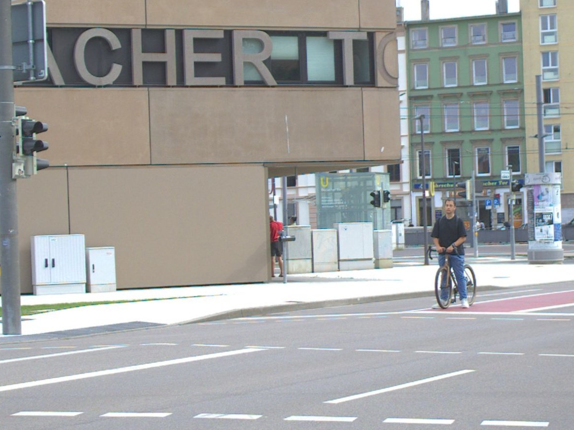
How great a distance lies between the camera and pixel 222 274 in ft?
129

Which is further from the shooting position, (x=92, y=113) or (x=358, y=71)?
(x=358, y=71)

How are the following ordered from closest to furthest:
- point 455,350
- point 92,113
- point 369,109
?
point 455,350 < point 92,113 < point 369,109

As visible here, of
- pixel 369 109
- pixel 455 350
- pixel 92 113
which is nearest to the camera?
pixel 455 350

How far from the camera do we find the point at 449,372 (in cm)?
1603

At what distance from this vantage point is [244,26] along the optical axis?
39603mm

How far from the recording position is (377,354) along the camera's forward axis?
18.2m

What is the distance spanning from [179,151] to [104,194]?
206cm

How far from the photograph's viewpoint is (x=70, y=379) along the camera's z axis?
1566cm

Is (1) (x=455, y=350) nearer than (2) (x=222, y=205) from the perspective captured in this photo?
Yes

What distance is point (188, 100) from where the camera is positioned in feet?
128

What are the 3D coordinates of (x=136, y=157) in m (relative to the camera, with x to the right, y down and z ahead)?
(-3.46, -1.31, 38.55)

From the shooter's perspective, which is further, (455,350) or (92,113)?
(92,113)

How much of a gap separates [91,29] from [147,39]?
129cm

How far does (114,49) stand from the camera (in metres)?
38.6

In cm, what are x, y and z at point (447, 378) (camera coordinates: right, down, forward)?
(147, 149, 1539)

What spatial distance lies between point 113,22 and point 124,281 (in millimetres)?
5888

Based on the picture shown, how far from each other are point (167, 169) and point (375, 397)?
998 inches

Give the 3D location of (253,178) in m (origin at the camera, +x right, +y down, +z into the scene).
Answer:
(-0.78, -0.86, 39.60)

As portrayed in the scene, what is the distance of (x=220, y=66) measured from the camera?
39.6 metres

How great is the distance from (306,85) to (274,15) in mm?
1846

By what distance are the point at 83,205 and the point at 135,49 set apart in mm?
3825

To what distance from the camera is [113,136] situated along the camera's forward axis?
38.4m
